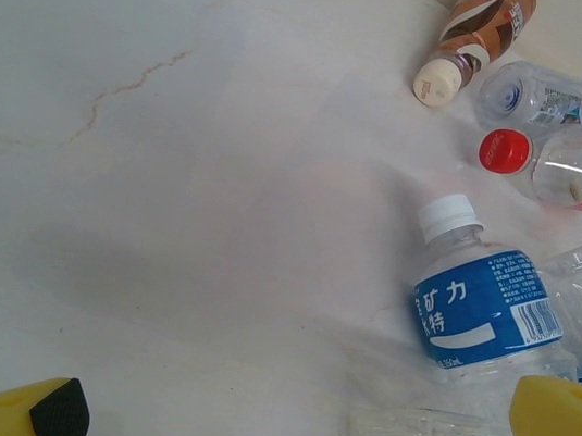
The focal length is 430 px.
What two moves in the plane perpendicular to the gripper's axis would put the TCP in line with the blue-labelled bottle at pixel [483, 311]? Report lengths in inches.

right by 3.6 inches, then down by 1.9 inches

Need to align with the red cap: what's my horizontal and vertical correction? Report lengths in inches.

right by 5.6 inches, then up by 0.1 inches

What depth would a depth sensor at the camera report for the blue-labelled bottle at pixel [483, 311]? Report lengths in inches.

~8.0 inches

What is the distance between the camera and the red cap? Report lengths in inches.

~11.3 inches

